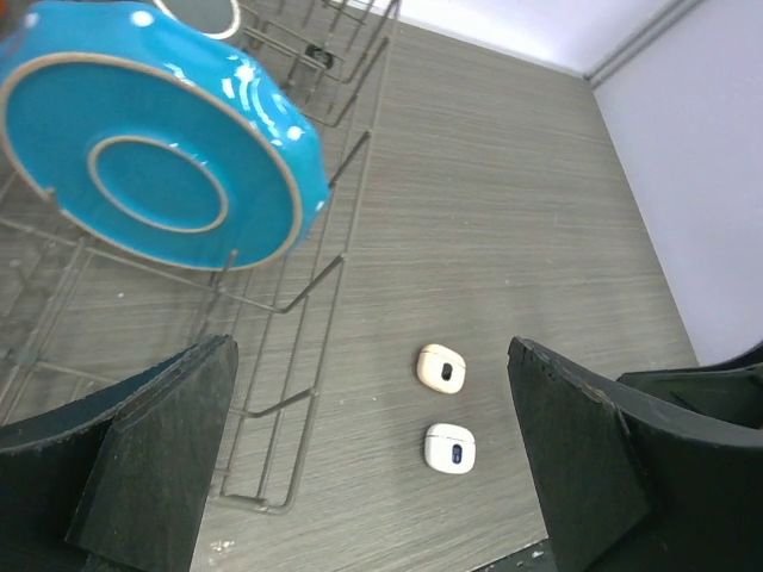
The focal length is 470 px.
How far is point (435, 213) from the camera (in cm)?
57.7
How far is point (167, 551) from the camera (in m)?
0.101
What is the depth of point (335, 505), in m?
0.398
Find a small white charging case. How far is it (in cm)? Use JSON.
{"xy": [448, 443], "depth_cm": 44.4}
